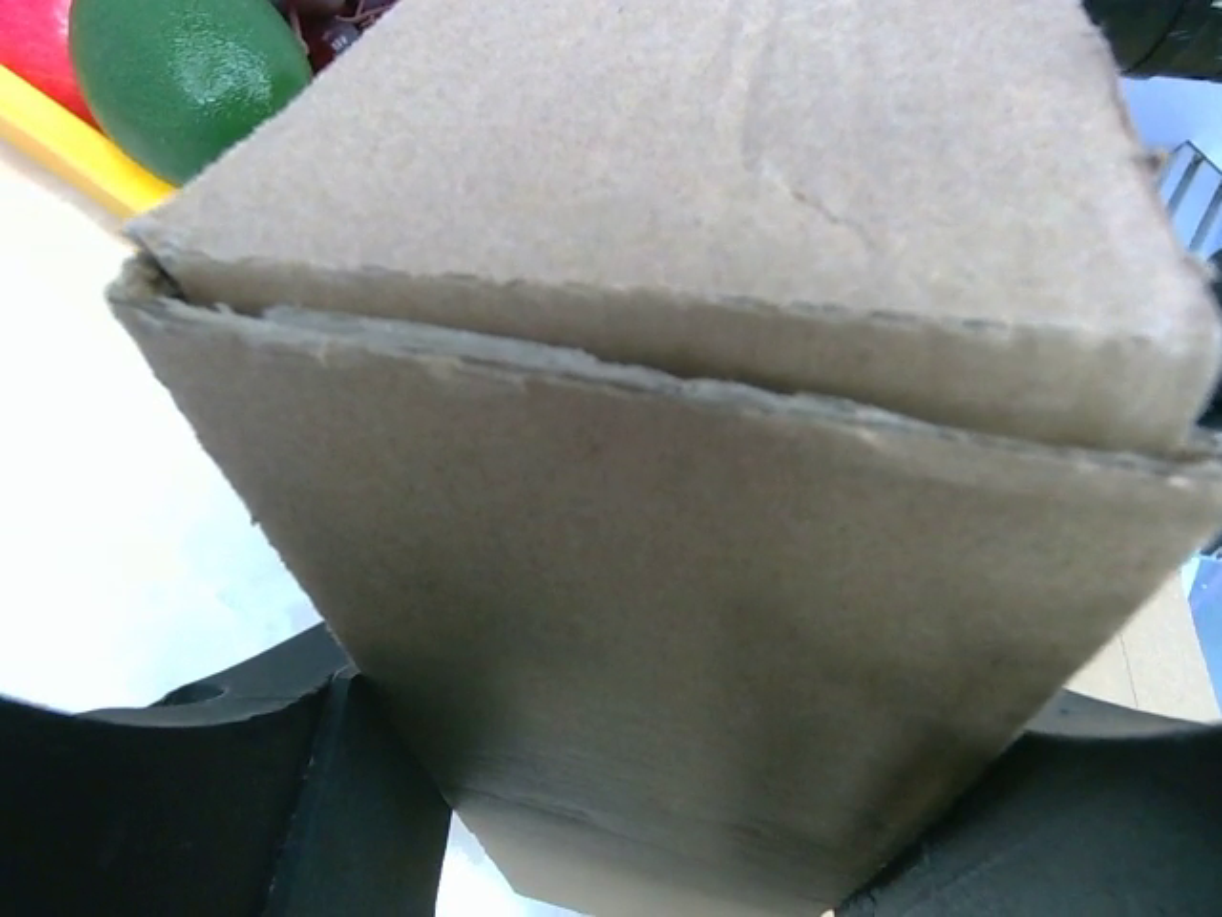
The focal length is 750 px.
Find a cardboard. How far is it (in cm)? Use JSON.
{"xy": [669, 574], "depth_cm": 5.7}
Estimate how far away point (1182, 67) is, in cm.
21.3
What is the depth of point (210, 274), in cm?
5.0
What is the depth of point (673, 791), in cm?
8.7
